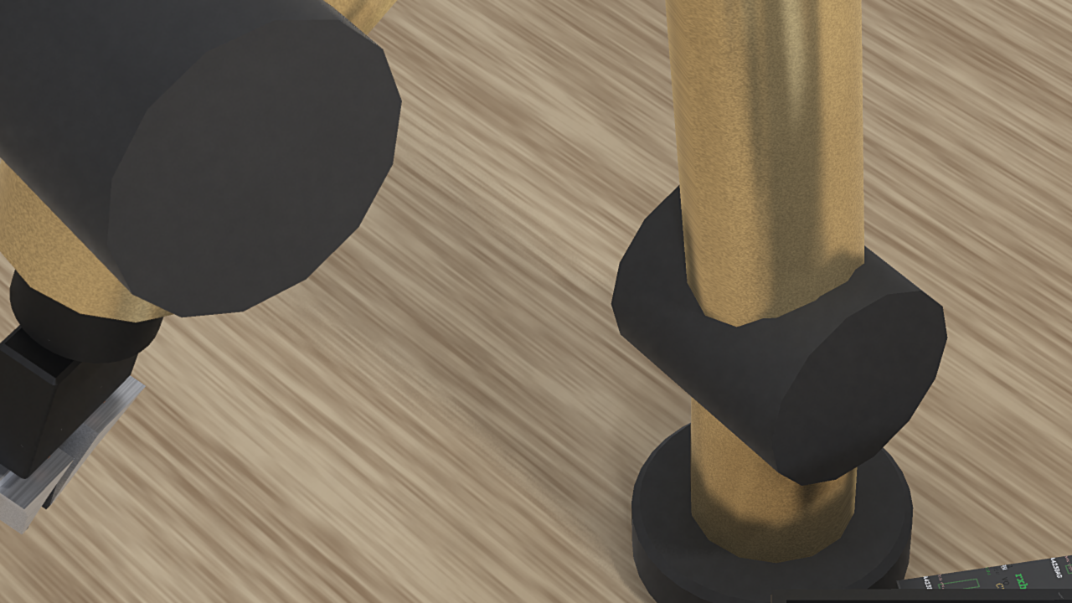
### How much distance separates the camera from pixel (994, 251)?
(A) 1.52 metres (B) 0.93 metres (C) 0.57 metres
A

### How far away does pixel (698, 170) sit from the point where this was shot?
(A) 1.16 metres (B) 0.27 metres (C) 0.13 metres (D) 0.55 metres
A

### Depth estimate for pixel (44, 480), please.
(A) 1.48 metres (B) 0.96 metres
B

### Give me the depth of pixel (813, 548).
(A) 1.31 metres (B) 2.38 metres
A

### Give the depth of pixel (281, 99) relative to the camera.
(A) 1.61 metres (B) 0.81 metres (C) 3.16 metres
B

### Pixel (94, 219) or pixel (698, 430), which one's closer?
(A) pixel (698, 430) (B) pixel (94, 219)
B

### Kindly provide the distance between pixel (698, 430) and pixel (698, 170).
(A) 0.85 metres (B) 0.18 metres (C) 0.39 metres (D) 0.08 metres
B

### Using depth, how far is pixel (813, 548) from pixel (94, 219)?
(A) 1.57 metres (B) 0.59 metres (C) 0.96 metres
B

